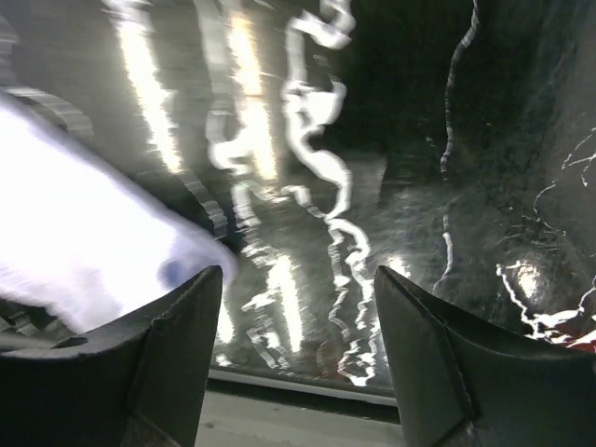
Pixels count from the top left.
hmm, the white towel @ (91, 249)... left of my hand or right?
left
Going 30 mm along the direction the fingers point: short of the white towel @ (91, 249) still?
yes
